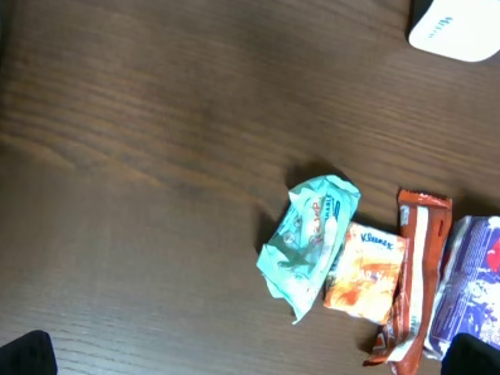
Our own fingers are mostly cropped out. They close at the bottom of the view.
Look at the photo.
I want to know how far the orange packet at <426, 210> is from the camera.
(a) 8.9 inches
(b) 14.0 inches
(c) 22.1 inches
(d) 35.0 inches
(b) 14.0 inches

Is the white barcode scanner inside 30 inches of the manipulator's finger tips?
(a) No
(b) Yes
(b) Yes

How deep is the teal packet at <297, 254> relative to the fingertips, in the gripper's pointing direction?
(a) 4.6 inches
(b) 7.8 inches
(b) 7.8 inches

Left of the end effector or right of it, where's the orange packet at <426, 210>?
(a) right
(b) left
(a) right

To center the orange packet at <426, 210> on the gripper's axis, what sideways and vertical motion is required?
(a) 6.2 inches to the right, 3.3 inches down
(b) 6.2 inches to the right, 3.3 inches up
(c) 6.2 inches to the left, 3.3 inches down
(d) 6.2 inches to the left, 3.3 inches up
(a) 6.2 inches to the right, 3.3 inches down

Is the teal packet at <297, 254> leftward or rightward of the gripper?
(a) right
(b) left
(a) right

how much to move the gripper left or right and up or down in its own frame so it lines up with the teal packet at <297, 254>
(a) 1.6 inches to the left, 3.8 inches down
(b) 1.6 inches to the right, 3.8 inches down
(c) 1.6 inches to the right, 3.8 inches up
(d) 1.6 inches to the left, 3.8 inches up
(b) 1.6 inches to the right, 3.8 inches down

